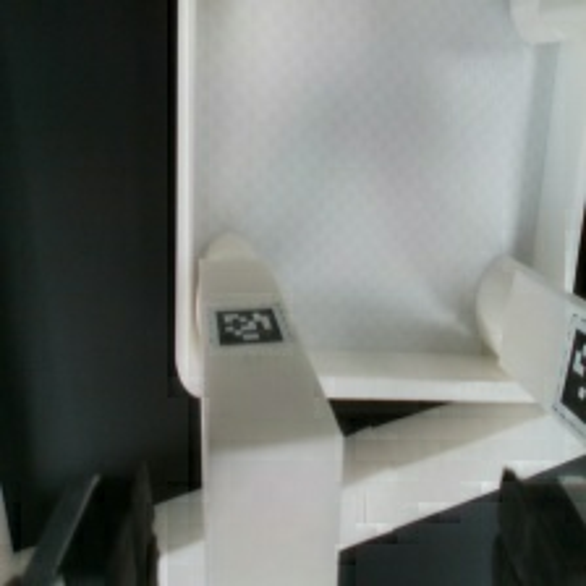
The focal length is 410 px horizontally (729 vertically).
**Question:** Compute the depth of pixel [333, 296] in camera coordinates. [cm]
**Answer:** Approximately 23.4 cm

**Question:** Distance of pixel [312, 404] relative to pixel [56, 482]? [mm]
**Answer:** Approximately 182 mm

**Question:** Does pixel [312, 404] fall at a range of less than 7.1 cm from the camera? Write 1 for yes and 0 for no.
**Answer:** 0

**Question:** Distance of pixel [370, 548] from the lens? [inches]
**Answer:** Approximately 10.4 in

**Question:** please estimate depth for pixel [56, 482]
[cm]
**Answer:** Approximately 22.0 cm

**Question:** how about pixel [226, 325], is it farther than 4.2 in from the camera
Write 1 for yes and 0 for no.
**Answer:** 1

